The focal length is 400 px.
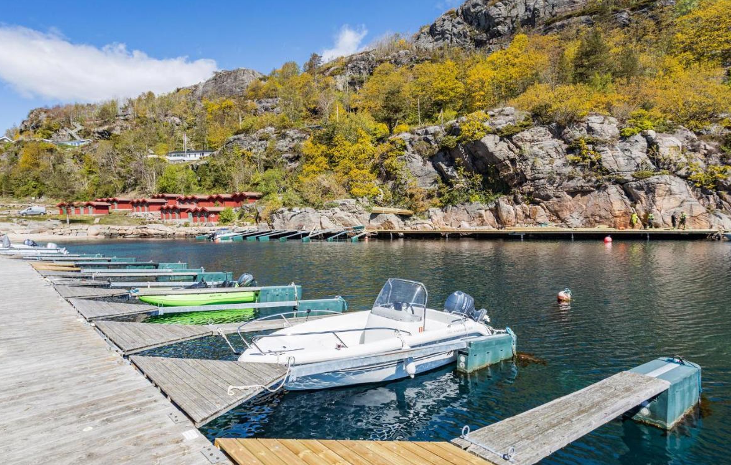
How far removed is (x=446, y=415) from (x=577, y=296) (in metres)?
14.1

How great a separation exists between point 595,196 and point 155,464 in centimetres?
6073

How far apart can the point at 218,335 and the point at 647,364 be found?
13.5m

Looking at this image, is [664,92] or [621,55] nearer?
[664,92]

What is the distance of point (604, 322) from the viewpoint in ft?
52.4

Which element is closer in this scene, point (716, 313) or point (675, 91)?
point (716, 313)

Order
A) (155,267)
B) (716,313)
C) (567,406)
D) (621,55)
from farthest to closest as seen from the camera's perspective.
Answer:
(621,55) → (155,267) → (716,313) → (567,406)

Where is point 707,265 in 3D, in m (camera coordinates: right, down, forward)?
(24.08, 2.31, 27.92)

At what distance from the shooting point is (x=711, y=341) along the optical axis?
13.5m

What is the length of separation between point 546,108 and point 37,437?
220 ft

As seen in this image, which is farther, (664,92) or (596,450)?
(664,92)

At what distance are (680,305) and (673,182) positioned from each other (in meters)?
42.4

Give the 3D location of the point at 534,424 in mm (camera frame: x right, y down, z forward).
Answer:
(2967, 3371, 6994)

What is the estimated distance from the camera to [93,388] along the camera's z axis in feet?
26.9

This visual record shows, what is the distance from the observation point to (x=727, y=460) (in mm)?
7501

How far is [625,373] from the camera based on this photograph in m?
9.22

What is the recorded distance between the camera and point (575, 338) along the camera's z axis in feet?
46.7

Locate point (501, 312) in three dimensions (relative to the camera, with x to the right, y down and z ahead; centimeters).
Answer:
(612, 357, 1783)

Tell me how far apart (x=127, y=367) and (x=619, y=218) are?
59.4m

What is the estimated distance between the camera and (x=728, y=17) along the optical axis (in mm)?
66087

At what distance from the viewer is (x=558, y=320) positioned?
16.4m

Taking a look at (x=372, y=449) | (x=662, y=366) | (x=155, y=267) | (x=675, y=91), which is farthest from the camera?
(x=675, y=91)

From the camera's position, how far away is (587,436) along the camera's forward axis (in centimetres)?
840
